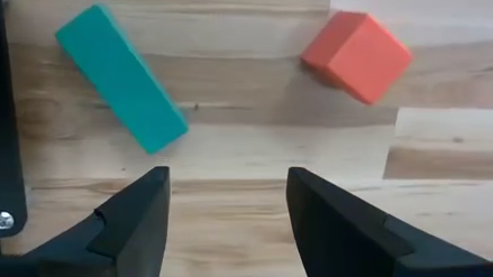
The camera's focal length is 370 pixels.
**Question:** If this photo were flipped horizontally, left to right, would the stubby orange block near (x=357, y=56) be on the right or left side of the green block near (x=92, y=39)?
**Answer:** left

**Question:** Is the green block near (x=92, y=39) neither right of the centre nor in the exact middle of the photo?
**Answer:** yes

